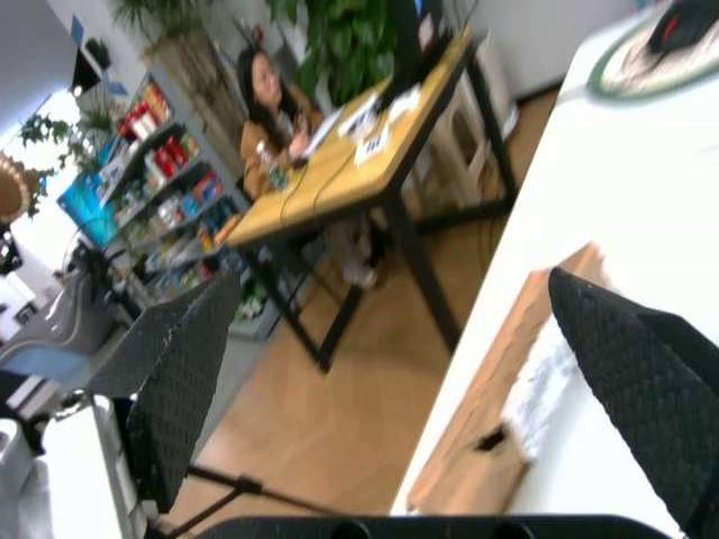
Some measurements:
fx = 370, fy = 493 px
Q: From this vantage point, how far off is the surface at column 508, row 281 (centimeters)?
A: 44.0 centimeters
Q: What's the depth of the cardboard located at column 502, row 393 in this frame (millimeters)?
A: 284 millimeters
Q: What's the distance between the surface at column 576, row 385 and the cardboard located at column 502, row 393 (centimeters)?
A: 8.6 centimeters
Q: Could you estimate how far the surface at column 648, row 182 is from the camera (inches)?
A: 15.8 inches
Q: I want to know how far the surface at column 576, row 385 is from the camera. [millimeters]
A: 318 millimeters
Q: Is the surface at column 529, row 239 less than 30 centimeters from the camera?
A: no
